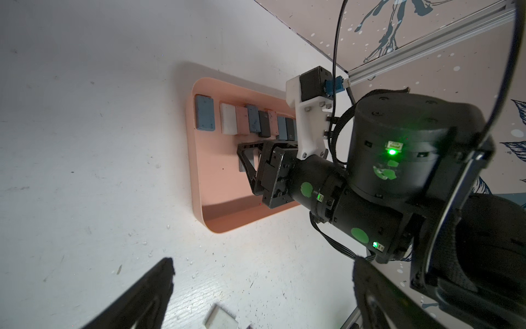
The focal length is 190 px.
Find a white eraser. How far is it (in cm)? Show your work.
Location: (229, 122)
Edges: (227, 104), (229, 134)
Size in the image = √((229 - 227)² + (134 - 104)²) = 30 px
Physical size ≈ 4.5 cm
Distance = focal length × physical size / size in the image = 190 × 4.5 / 30 = 28.5 cm
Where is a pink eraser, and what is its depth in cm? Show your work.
Location: (242, 112)
Edges: (241, 106), (243, 134)
Size in the image = √((243 - 241)² + (134 - 106)²) = 28 px
Physical size ≈ 4.5 cm
Distance = focal length × physical size / size in the image = 190 × 4.5 / 28 = 30.5 cm
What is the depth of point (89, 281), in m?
0.17
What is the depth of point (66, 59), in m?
0.18
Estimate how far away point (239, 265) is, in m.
0.29
